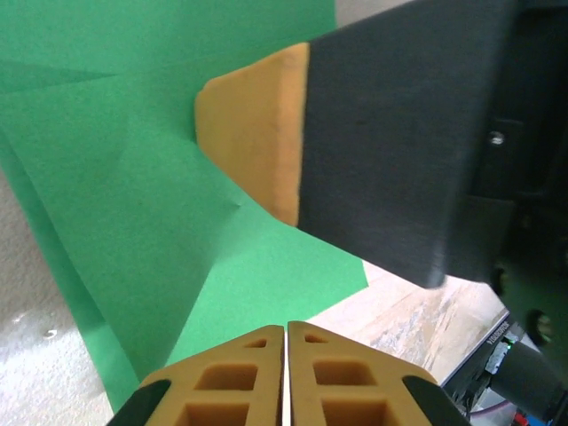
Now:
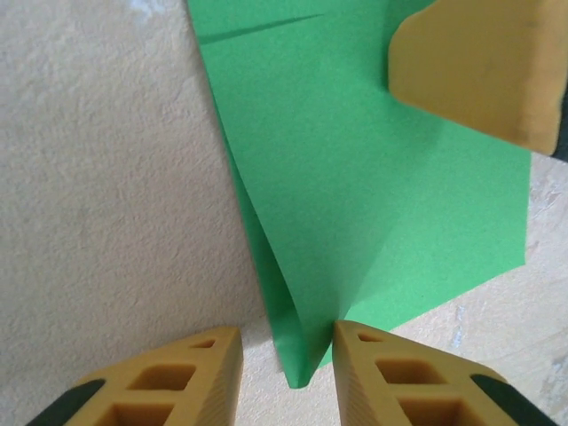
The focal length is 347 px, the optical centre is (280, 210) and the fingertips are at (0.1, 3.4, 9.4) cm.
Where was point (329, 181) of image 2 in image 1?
[153, 231]
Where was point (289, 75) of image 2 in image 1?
[98, 130]
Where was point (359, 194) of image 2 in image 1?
[182, 239]
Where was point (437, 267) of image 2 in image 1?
[275, 294]
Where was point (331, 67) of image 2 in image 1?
[141, 122]
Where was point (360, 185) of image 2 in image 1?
[182, 230]
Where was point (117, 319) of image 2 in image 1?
out of view
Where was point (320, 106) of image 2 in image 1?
[137, 159]
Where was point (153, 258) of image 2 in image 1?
out of view
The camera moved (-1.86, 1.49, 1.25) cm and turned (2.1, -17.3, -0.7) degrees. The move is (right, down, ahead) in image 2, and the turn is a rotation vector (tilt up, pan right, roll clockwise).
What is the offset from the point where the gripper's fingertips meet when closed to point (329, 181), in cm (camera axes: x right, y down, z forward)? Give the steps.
In image 1: (153, 231)
Lens distortion: small
Without the rotation = (153, 231) rotated by (-2.1, 17.3, 0.7) degrees = (263, 241)
Disparity in x = 263 − 329 = -66 px
Pixels from centre = 263 − 280 = -17 px
Depth = (focal length × move right − pixels from centre × move ahead) ÷ disparity = (347 × (-1.86) − (-17) × 1.25) ÷ (-66) = (-645.42 − (-21.25)) ÷ (-66) = -624.17 ÷ (-66) = 9.5 cm
Right of the camera = (x − centre x) × depth ÷ focal length = (329 − 280) × 9.5 ÷ 347 = 1.3 cm
Down from the camera = (y − centre y) × depth ÷ focal length = (181 − 210) × 9.5 ÷ 347 = -0.8 cm
Offset = (right, down, depth) − fingertips = (1.3, -0.8, 9.5) − (0.1, 3.4, 9.4) = (1.2, -4.2, 0.1) cm
Would closing now pinch that exact spot? no
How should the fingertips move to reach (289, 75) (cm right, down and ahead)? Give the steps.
In image 1: (98, 130)
Lens distortion: small
Without the rotation = (98, 130) rotated by (-2.1, 17.3, 0.7) degrees = (218, 149)
Disparity in y = 149 − 75 = 74 px
Pixels from centre = 149 − 210 = -61 px
Depth = (focal length × move down − pixels from centre × move ahead) ÷ disparity = (347 × 1.49 − (-61) × 1.25) ÷ 74 = (517.03 − (-76.25)) ÷ 74 = 593.28 ÷ 74 = 8.0 cm
Right of the camera = (x − centre x) × depth ÷ focal length = (289 − 280) × 8.0 ÷ 347 = 0.2 cm
Down from the camera = (y − centre y) × depth ÷ focal length = (75 − 210) × 8.0 ÷ 347 = -3.1 cm
Offset = (right, down, depth) − fingertips = (0.2, -3.1, 8.0) − (0.1, 3.4, 9.4) = (0.1, -6.5, -1.4) cm
Would closing now pinch that exact spot? no
